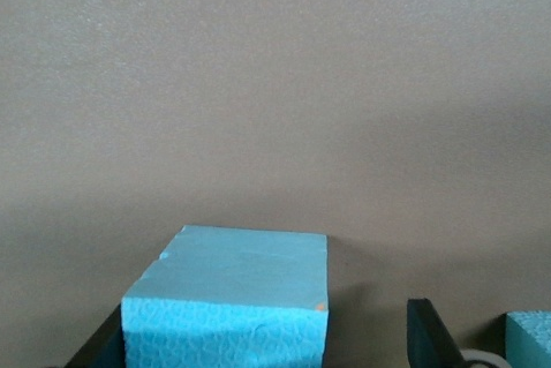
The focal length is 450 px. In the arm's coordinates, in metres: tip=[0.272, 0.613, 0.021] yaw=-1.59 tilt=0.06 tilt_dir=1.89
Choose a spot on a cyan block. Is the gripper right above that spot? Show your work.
Cyan block: at (231, 328)
Where the gripper would land: (277, 307)
Gap right in the image ≈ -0.008 m
Gap up in the image ≈ 0.014 m (measured in the arm's xy plane; from this camera angle, the point appears below the landing spot)
Image right, in the arm's axes = (cos(yaw), sin(yaw)) = (cos(-1.59), sin(-1.59)) = (-0.019, -1.000)
Image up, in the arm's axes = (-sin(yaw), cos(yaw)) = (1.000, -0.019)
Move = gap right · image right + gap up · image up = -0.008 · (-0.019, -1.000) + 0.014 · (1.000, -0.019) = (0.014, 0.008) m
New position = tip + move = (0.272, 0.613) + (0.014, 0.008) = (0.286, 0.621) m
Distance to move = √(0.014² + 0.008²) = 0.016 m
Lined up (within 0.02 m)? 0.016 < 0.02, so yes
